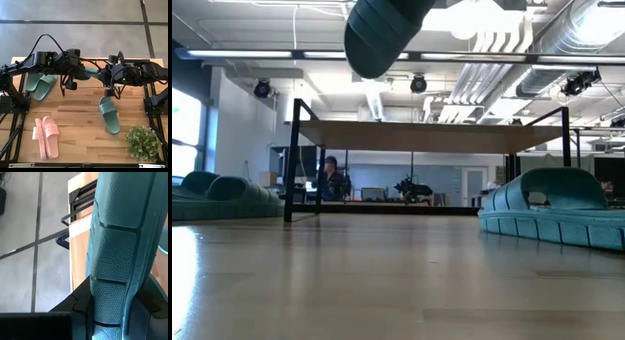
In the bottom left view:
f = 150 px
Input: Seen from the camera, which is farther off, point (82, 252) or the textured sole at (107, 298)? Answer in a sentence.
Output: Of point (82, 252) and the textured sole at (107, 298), the more remote from the camera is point (82, 252).
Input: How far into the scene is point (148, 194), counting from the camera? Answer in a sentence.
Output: From the viewpoint of this photo, point (148, 194) is 2.4 inches away.
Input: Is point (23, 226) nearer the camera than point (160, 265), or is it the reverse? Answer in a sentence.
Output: Out of point (23, 226) and point (160, 265), closest to the camera is point (160, 265).
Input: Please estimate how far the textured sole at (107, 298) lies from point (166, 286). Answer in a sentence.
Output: The textured sole at (107, 298) and point (166, 286) are 15.3 inches apart.
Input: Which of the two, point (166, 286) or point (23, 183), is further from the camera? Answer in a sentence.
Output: Seen from the camera, of point (166, 286) and point (23, 183) the further one is point (23, 183).
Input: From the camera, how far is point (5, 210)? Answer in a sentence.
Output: The z-distance from the camera to point (5, 210) is 125.9 inches.
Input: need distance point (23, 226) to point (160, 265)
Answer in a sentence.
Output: Point (23, 226) and point (160, 265) are 102.2 inches apart.
